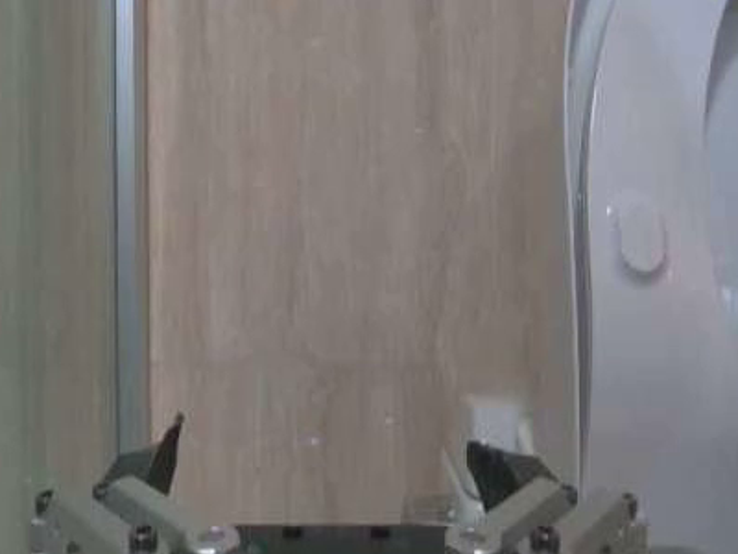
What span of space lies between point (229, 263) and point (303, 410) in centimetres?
15.8

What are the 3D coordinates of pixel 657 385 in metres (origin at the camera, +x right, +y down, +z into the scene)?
(0.187, 0.053, 0.413)

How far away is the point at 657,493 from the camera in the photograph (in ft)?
1.364

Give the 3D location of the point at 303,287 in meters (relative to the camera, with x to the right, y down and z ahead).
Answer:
(-0.081, 0.010, 0.711)

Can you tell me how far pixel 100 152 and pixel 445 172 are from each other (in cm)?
40.1

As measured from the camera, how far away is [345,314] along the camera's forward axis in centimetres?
71.4

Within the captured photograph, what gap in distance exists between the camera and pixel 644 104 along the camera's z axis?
1.465 feet

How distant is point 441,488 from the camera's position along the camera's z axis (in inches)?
27.98

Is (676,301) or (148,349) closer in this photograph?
(676,301)

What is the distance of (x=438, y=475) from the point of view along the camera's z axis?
2.343 ft

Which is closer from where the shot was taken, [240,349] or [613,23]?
[613,23]

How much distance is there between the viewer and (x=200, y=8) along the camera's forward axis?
70.5 centimetres

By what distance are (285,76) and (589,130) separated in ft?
1.277

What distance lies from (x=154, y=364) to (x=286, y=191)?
22.1 cm

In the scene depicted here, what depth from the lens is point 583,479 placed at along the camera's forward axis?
1.361 feet

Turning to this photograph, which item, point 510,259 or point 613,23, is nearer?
point 613,23

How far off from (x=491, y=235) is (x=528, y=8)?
21.2 centimetres

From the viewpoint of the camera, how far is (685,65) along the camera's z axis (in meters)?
0.454

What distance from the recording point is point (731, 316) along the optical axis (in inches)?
18.57

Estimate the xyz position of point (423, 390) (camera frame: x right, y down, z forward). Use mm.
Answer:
(60, 101, 714)

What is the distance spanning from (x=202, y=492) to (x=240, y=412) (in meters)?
0.083
